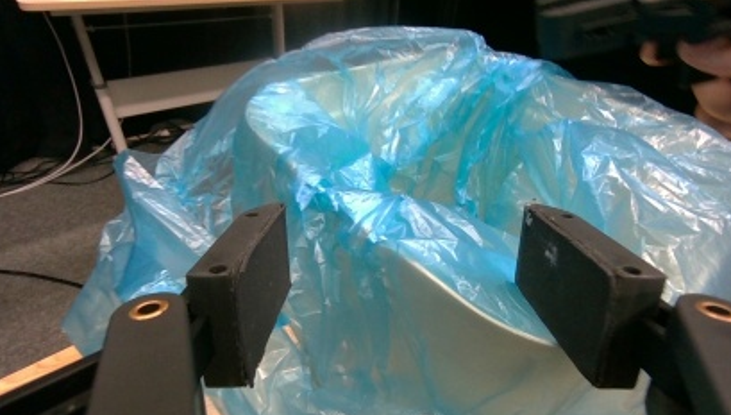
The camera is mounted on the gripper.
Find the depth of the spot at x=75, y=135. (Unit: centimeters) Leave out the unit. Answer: 162.1
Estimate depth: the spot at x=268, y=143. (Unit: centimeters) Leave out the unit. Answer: 13.6
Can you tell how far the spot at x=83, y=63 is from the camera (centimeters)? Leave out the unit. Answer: 148.7
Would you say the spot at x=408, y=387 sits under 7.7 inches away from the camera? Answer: Yes.
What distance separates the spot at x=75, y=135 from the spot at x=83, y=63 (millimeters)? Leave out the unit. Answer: 312
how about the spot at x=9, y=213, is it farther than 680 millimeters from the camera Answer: Yes.
